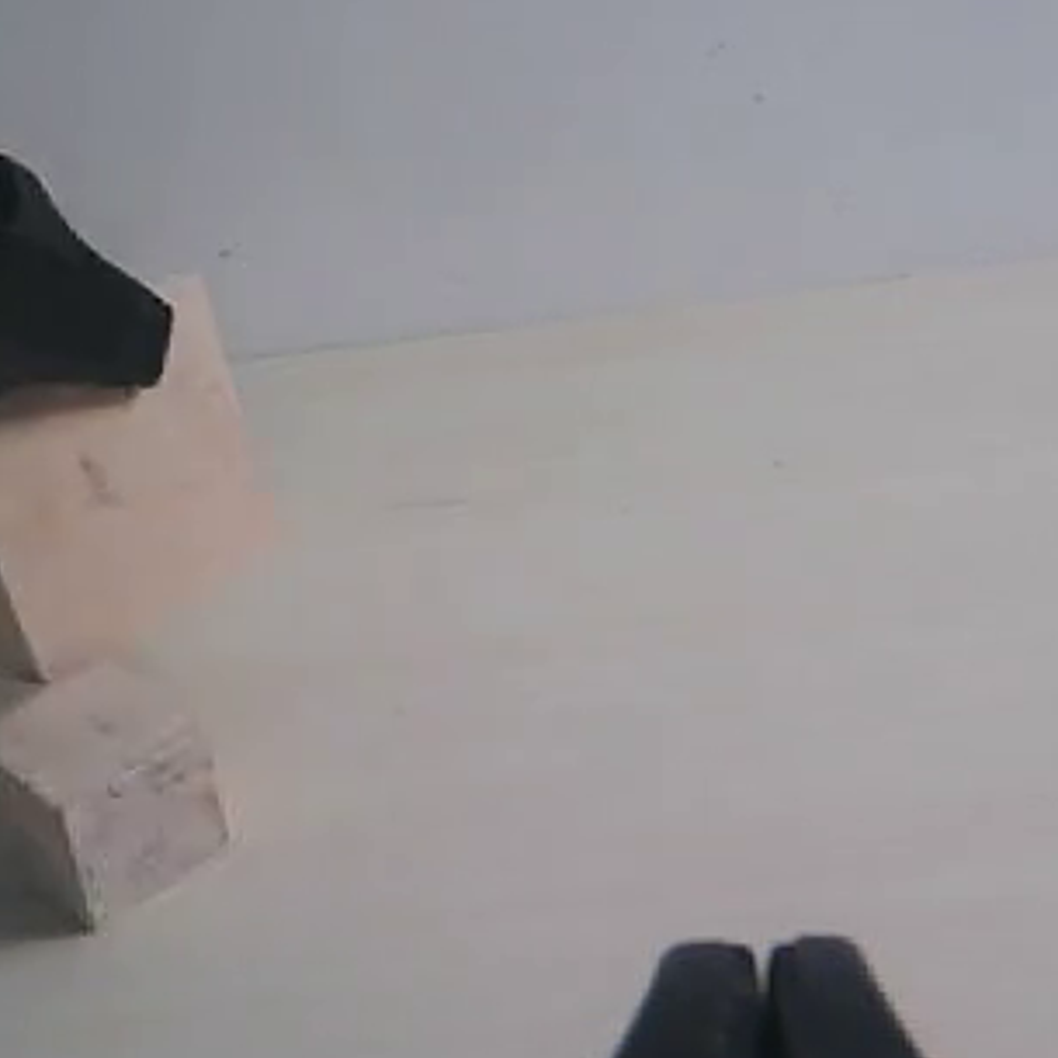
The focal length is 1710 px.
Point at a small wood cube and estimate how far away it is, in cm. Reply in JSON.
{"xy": [102, 789], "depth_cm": 38.0}
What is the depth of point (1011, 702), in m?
0.44
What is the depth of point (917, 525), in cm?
52.2
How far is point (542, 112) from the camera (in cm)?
63.1
